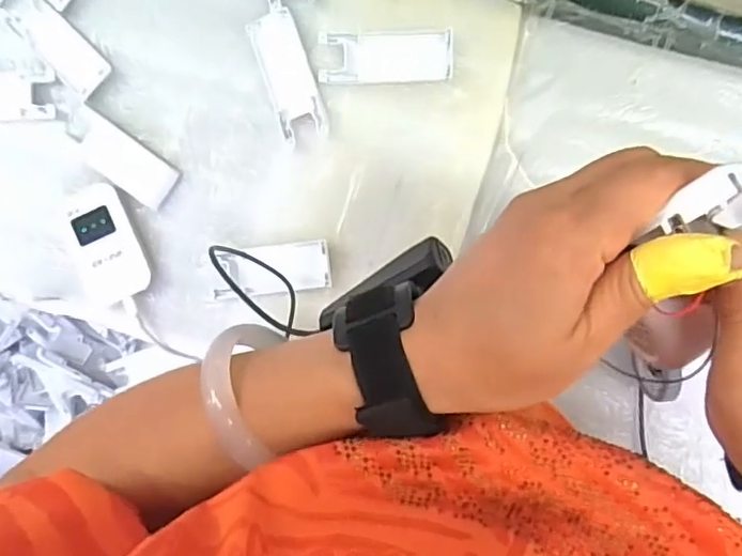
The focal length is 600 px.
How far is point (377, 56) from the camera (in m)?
0.477
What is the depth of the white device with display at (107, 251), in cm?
52.1
